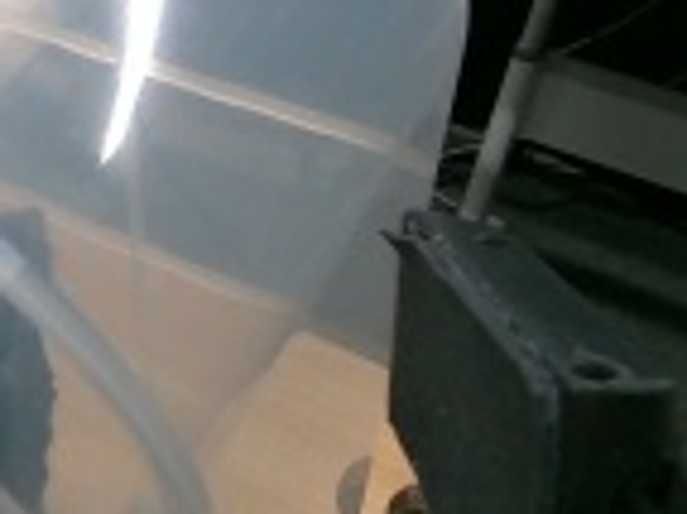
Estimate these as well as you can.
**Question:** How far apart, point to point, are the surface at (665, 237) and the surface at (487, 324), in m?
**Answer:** 2.096 metres

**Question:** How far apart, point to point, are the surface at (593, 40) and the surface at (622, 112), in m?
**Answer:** 0.224 metres

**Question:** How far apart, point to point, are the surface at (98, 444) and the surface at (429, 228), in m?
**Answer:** 0.038 metres

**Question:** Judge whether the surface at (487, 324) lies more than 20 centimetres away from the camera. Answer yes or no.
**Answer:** no

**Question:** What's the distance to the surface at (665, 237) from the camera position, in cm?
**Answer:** 209.8 centimetres

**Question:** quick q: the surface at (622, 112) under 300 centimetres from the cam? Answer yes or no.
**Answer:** yes

